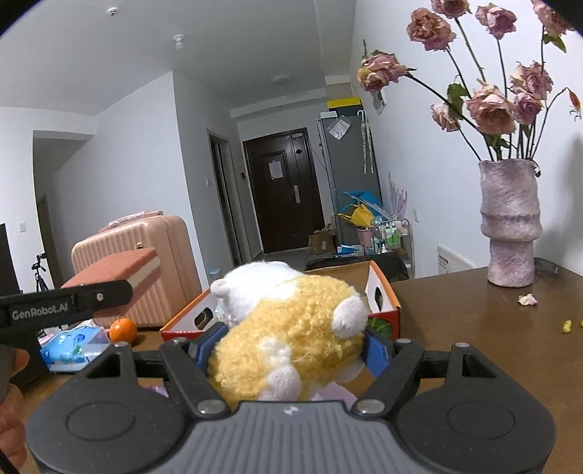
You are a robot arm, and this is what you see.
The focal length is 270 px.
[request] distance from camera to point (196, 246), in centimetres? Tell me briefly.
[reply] The camera sees point (196, 246) at a depth of 276.7 centimetres.
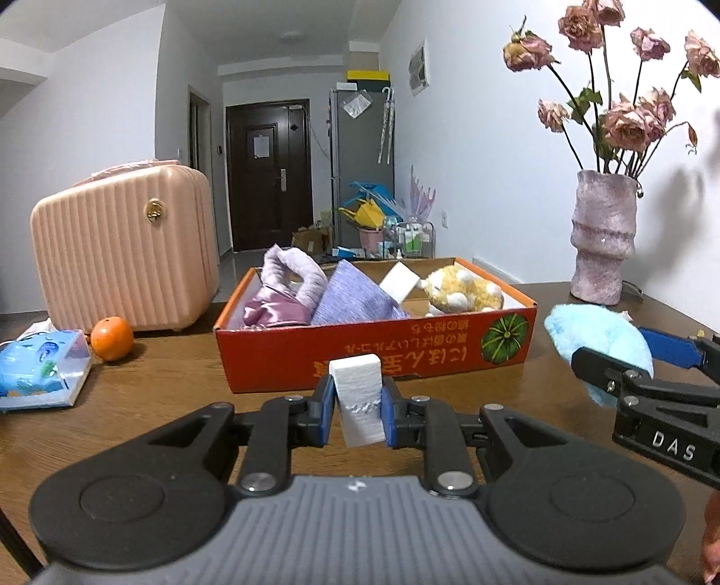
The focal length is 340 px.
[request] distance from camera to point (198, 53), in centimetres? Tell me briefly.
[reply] The camera sees point (198, 53) at a depth of 262.0 centimetres.
